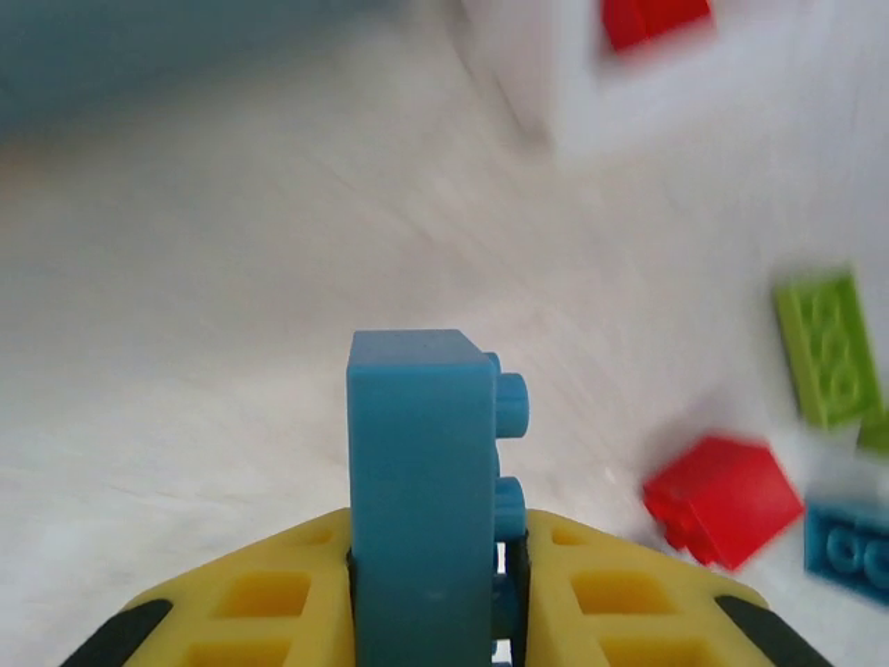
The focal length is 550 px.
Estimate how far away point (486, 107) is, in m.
0.218
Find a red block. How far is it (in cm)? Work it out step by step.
Position in the image: (724, 499)
Endpoints: (668, 542), (776, 460)
Span in the image = √((776 - 668)² + (542 - 460)²) = 136 px
Real span ≈ 5.1 cm
Depth = focal length · real span / span in the image = 550 · 5.1 / 136 = 20.6 cm
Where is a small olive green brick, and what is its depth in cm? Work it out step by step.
Position in the image: (820, 309)
Endpoints: (811, 276), (845, 423)
Span in the image = √((845 - 811)² + (423 - 276)²) = 151 px
Real span ≈ 6.3 cm
Depth = focal length · real span / span in the image = 550 · 6.3 / 151 = 22.9 cm
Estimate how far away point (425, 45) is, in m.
0.215
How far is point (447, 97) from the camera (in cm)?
21.5
